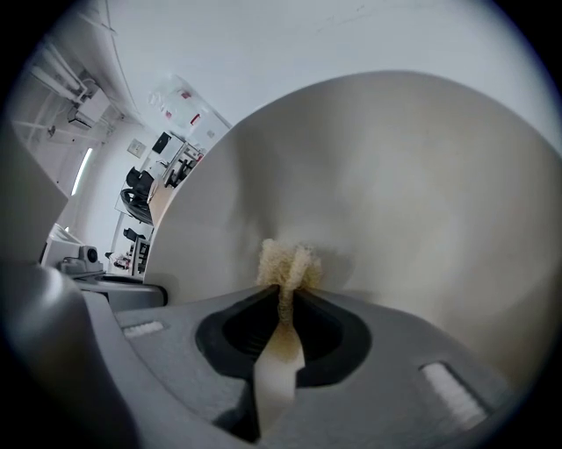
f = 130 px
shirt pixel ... Can't see any shirt.
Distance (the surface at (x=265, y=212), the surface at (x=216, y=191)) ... 54 millimeters.
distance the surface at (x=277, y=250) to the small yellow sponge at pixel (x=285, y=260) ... 12 millimeters.
